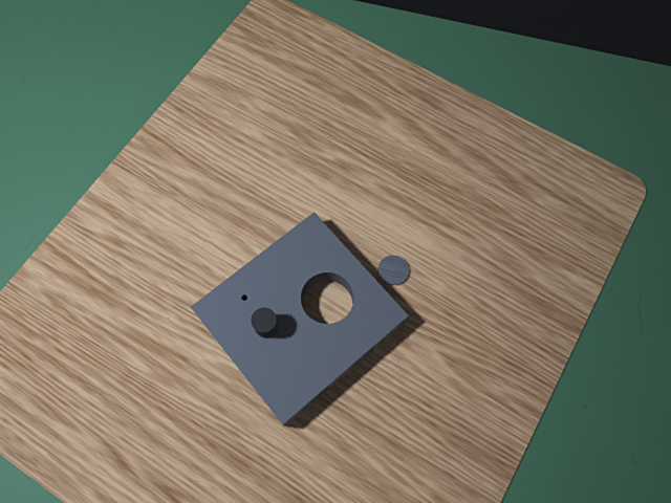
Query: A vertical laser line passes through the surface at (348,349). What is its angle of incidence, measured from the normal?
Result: 0 deg
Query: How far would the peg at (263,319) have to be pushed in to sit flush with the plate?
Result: 19 mm
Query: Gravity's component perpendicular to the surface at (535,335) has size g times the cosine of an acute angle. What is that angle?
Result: 0 deg
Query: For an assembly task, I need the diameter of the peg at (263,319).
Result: 16 mm
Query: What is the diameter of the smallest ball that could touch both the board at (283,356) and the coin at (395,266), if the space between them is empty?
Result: 8 mm
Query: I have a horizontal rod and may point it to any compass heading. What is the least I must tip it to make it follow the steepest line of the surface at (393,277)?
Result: 0 deg
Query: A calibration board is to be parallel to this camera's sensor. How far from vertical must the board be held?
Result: 70 deg
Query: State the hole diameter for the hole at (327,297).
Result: 36 mm
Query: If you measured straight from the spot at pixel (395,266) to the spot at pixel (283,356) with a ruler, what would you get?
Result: 104 mm
